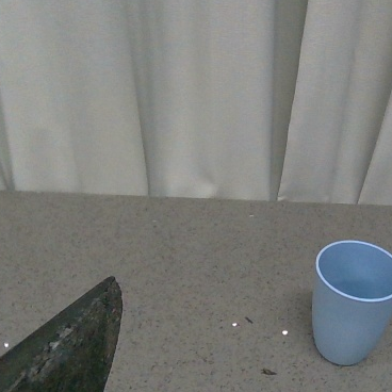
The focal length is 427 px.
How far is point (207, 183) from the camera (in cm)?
65.1
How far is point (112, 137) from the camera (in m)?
0.60
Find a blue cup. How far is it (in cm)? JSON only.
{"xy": [356, 300], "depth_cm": 34.4}
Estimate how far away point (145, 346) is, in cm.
41.7
